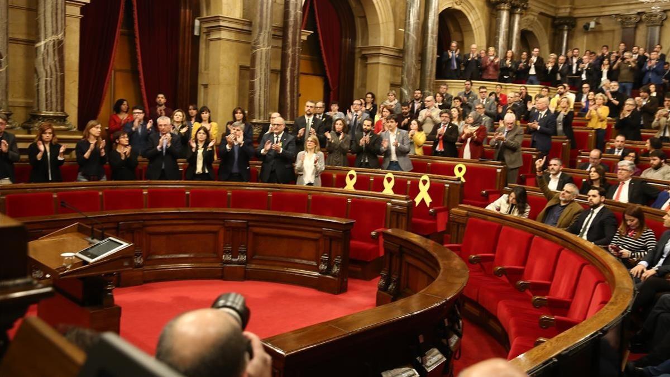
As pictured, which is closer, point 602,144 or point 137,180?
point 137,180

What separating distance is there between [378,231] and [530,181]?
11.9 ft

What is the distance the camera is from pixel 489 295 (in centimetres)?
467

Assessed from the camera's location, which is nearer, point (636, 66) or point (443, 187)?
point (443, 187)

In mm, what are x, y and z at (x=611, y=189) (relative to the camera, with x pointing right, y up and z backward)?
(2847, -6, -6473)

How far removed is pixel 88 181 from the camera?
636 centimetres

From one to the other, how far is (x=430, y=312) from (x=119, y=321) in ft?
6.96

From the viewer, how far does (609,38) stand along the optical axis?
741 inches

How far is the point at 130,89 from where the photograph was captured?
10.4m

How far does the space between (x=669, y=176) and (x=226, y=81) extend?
6.75 metres

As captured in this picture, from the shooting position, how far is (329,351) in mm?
2477

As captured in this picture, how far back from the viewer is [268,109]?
33.5ft

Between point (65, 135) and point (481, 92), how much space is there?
6647 mm

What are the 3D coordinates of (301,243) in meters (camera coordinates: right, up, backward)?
(-0.31, -0.51, -5.79)

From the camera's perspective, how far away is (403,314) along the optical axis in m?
2.82

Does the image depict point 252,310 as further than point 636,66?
No

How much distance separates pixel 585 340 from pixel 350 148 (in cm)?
623

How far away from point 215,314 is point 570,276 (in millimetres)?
3511

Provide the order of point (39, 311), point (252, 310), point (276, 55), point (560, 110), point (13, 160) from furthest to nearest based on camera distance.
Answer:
point (276, 55)
point (560, 110)
point (13, 160)
point (252, 310)
point (39, 311)

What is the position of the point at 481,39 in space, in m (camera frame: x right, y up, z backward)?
(3.70, 3.77, -15.92)

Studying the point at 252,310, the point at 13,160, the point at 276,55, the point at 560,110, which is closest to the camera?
the point at 252,310

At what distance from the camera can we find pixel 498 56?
16.0 metres

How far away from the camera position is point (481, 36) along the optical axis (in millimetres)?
15898
